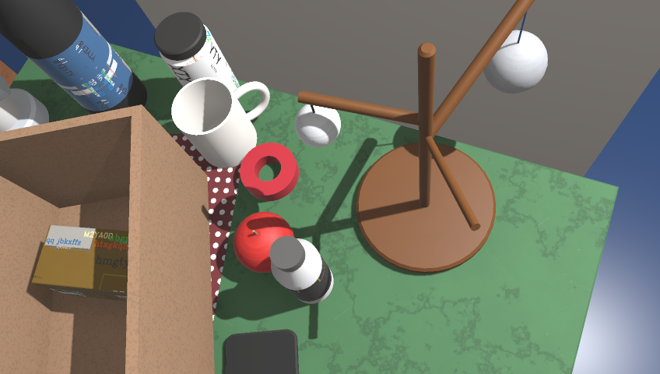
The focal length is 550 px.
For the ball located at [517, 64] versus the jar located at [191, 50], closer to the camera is the ball.
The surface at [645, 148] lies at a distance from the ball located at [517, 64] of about 112.1 centimeters.
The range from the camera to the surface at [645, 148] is 139.5 centimeters.
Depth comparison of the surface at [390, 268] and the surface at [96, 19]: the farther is the surface at [96, 19].
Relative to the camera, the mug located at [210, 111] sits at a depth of 66.6 centimeters.
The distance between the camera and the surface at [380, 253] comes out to 58.3 centimeters.
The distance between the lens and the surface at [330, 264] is 60.0 centimeters.
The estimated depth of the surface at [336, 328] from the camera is 57.4 centimeters.
